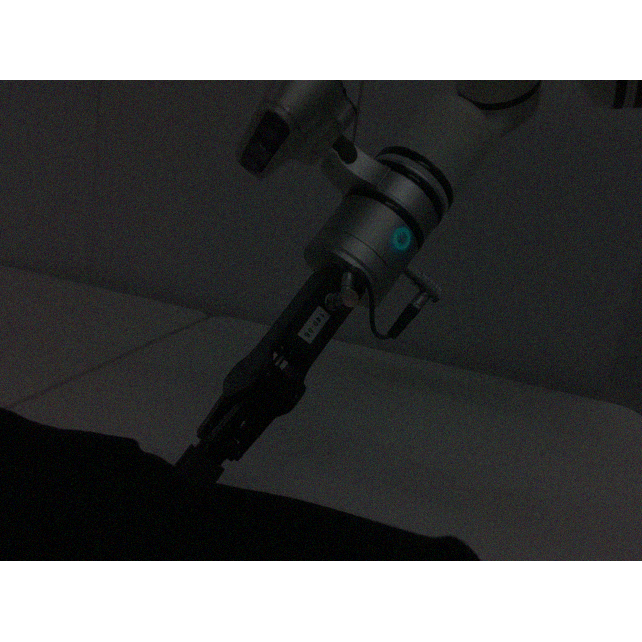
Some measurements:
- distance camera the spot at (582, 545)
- 17 inches
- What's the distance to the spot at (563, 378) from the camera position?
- 31 inches
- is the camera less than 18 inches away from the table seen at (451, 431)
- nope
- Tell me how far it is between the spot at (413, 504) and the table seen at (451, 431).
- 6 inches
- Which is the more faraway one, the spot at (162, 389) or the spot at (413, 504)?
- the spot at (162, 389)
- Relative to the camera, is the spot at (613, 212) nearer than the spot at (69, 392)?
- nope
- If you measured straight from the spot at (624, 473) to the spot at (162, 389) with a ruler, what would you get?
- 17 inches
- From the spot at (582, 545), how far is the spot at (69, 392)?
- 17 inches
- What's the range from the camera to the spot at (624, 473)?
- 22 inches
